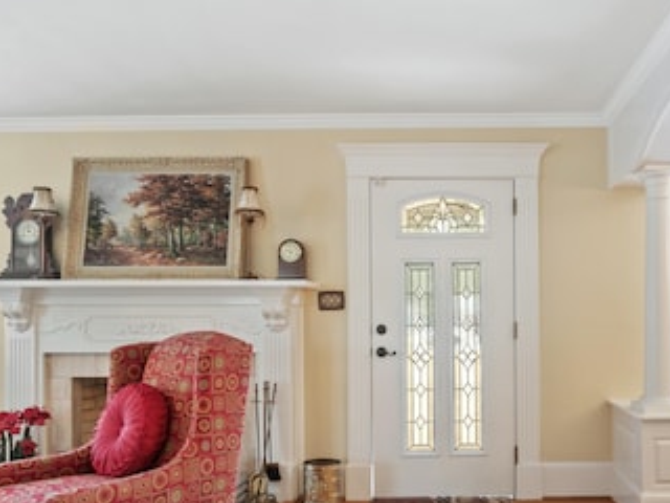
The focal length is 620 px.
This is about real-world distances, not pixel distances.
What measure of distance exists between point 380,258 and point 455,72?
1.32 metres

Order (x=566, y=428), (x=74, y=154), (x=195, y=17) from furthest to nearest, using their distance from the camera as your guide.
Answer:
(x=74, y=154) → (x=566, y=428) → (x=195, y=17)

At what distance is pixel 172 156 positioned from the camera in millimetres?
4600

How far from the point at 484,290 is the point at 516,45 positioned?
5.24ft

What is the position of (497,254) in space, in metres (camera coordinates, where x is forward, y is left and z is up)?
(4.09, -1.11, -0.02)

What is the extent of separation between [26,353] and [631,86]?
13.6 feet

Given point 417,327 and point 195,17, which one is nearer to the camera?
point 195,17

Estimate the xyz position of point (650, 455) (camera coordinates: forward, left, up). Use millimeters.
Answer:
(3147, -1785, -1151)

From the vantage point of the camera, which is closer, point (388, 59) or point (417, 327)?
point (388, 59)

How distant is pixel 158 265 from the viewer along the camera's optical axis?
4443mm

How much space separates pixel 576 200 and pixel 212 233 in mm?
2477

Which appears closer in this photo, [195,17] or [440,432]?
[195,17]

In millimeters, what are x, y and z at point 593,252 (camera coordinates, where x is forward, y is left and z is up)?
(3992, -1763, 0)

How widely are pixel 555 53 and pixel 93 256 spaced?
127 inches

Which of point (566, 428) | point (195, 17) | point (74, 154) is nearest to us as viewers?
point (195, 17)

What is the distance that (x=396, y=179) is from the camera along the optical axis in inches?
168

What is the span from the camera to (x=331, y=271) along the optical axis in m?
4.30

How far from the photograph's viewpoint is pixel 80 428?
14.6 ft

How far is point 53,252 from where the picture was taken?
4620 millimetres

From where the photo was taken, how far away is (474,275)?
4.12 meters

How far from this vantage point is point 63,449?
14.2 feet

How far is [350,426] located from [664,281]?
2231 millimetres

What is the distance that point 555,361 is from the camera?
3.95 metres
